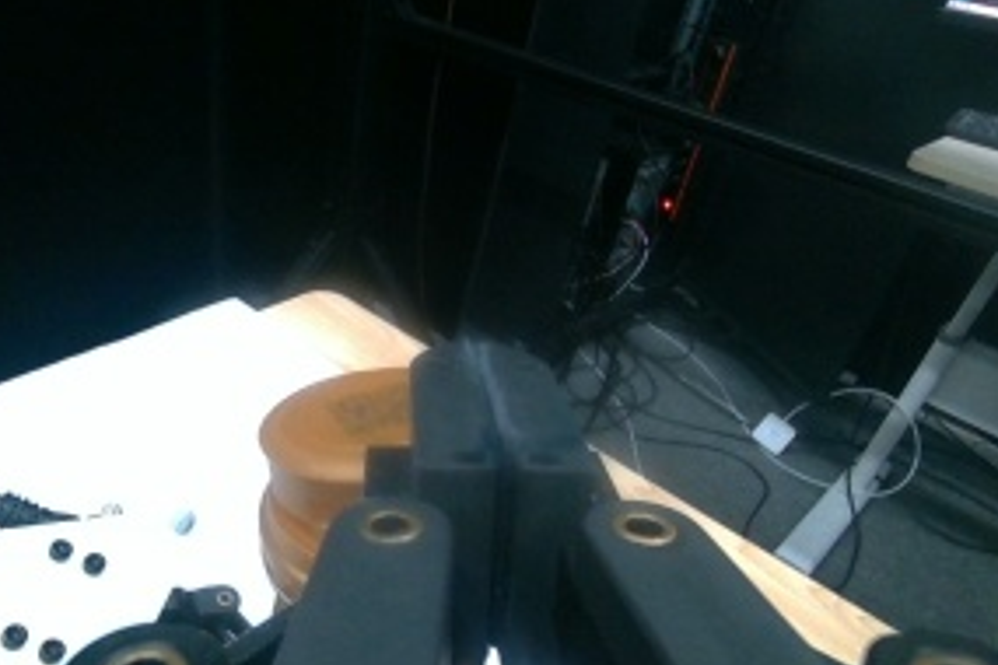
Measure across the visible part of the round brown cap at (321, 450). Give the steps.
Real size ≈ 3.5 cm
Edge pixels: (259, 537), (380, 369)
Size in the image = √((380 − 259)² + (537 − 369)²) = 207 px
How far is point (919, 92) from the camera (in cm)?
149.8
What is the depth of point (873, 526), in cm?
155.4
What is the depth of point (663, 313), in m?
2.04
